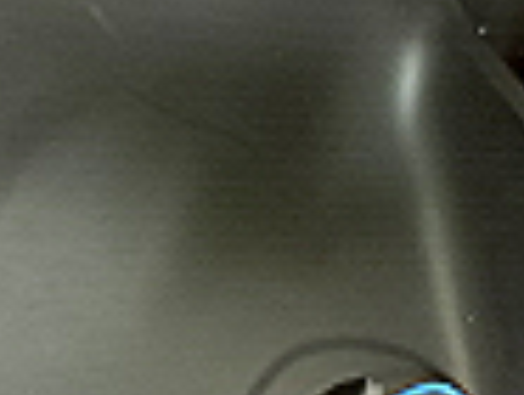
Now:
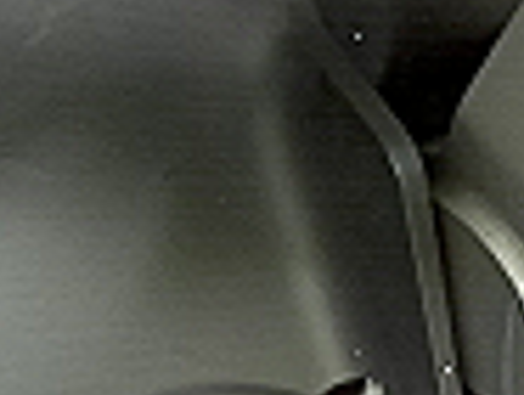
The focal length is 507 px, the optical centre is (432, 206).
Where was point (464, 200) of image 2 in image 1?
out of view
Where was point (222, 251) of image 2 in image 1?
[370, 219]
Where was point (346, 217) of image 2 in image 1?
[480, 193]
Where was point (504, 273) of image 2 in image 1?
out of view
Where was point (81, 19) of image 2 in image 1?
[283, 8]
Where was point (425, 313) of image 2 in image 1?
out of view
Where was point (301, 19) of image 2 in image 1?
[450, 13]
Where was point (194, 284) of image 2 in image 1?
[345, 248]
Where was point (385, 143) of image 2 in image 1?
out of view
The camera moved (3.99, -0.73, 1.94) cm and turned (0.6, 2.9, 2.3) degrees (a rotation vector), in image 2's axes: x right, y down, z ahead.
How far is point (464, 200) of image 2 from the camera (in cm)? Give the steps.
Match in image 1: out of view, so can't triangulate
Depth ≈ 17.1 cm
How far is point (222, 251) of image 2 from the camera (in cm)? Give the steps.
Match in image 1: (370, 219)
Lens distortion: small
With the camera's turn undone = (370, 219) rotated by (-0.6, -2.9, -2.3) degrees = (344, 227)
Parallax in x = 344 - 222 = 122 px
Pixels from centre = 344 - 432 = -88 px
Depth = (focal length · move right - pixels from centre · move ahead) / parallax = (507 · 3.99 - (-88) · 1.94) / 122 = (2022.93 - (-170.72)) / 122 = 2193.65 / 122 = 18.0 cm
